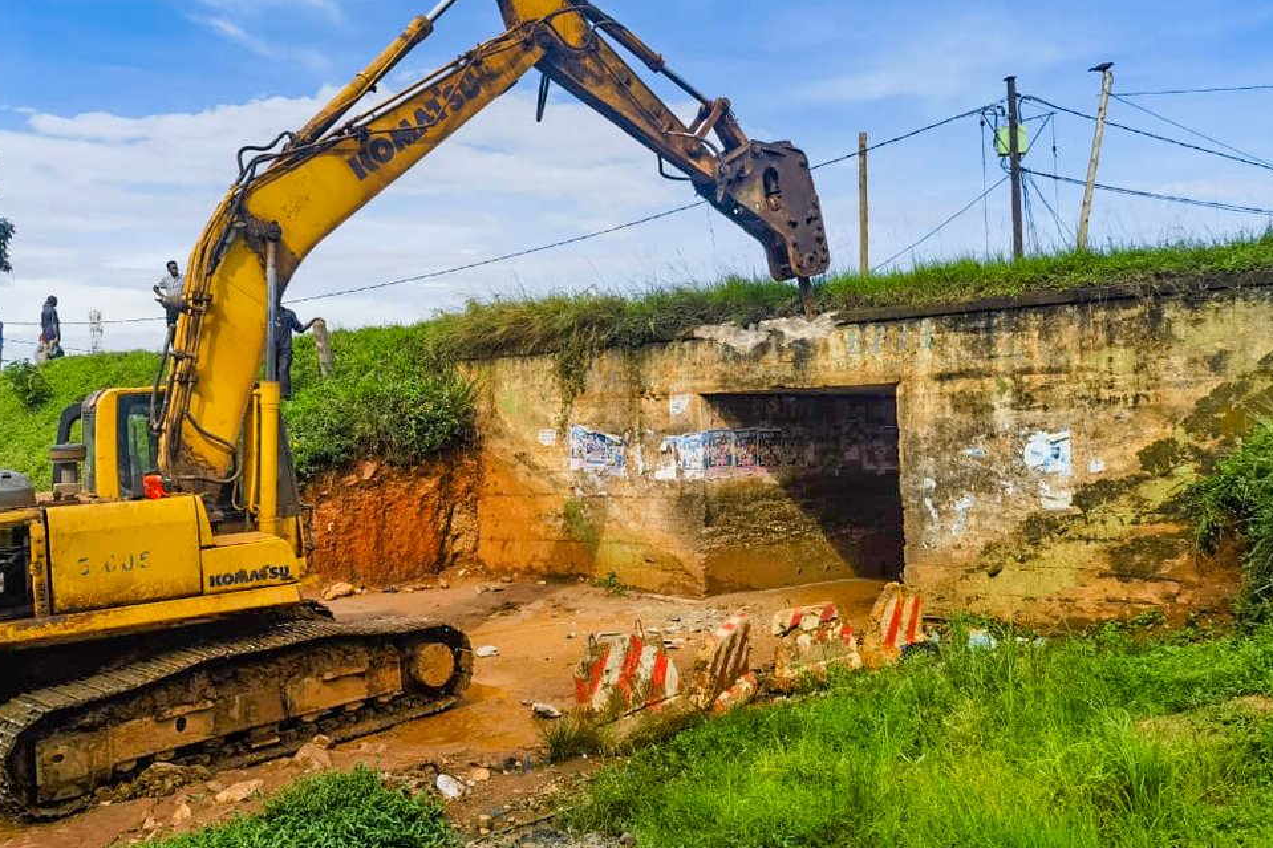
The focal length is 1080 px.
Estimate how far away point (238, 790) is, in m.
6.47
